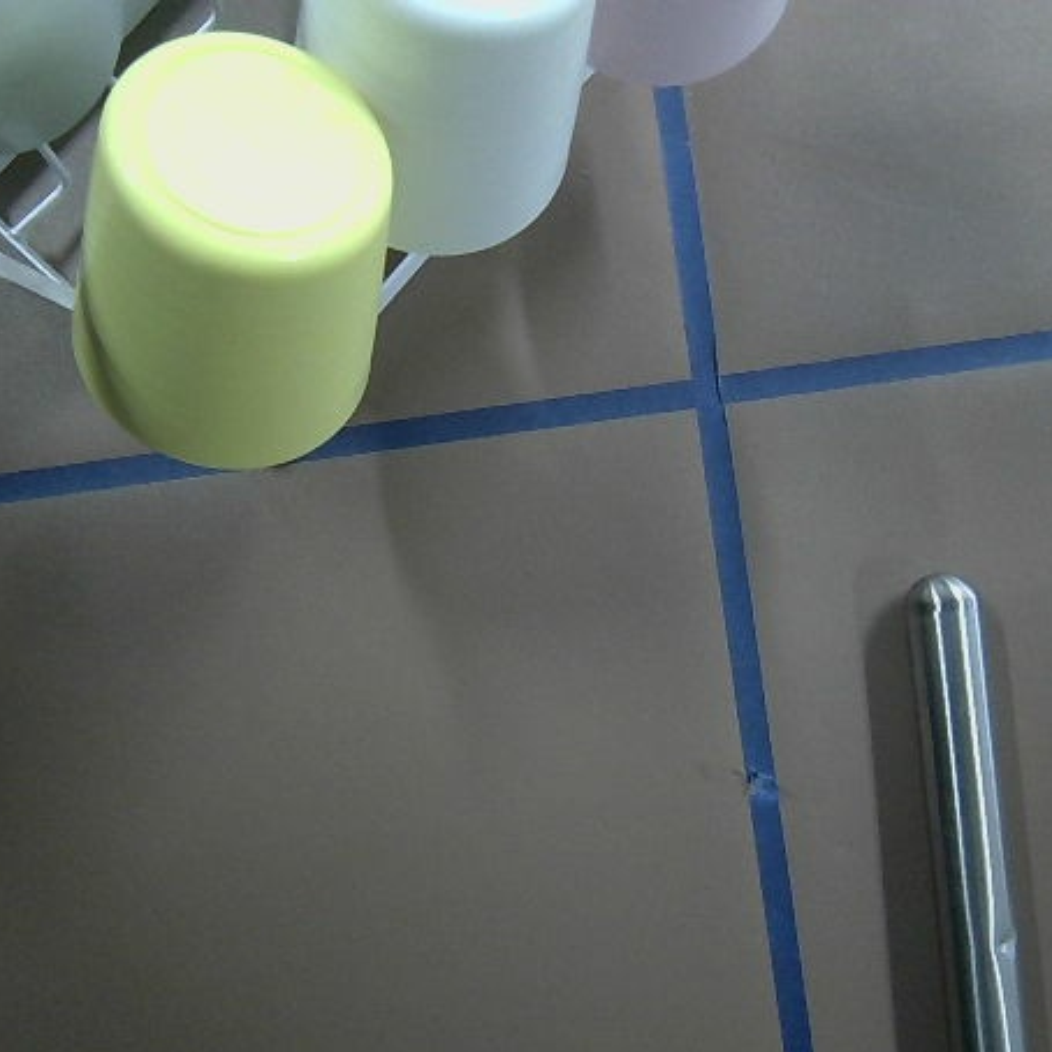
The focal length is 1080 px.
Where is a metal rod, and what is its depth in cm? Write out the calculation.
Position in the image: (939, 603)
Edges: (941, 847), (1003, 841)
Span in the image = √((1003 − 941)² + (847 − 841)²) = 62 px
Physical span ≈ 1.9 cm
Distance from the camera = focal length × physical span ÷ span in the image = 1080 × 1.9 ÷ 62 = 33.1 cm
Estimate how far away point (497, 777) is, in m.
0.362
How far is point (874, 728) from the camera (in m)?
0.362
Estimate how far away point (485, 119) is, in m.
0.234
